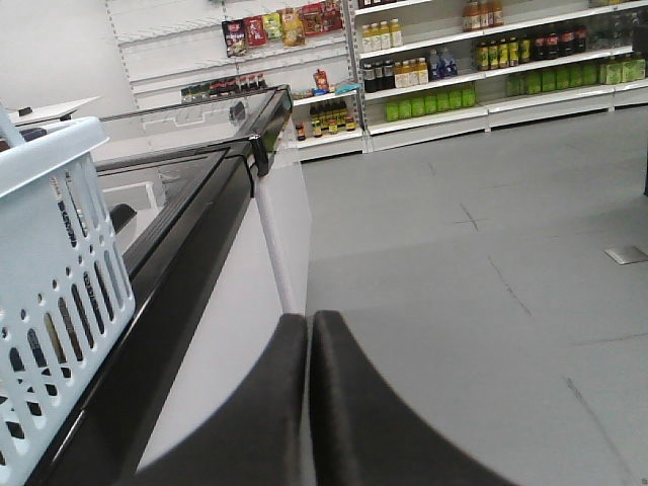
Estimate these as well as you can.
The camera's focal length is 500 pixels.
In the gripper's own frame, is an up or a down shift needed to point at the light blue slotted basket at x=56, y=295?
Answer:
down
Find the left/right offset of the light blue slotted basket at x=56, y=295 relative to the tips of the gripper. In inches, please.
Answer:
left 5.4
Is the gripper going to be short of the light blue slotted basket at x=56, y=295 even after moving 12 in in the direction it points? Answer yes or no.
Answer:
No.
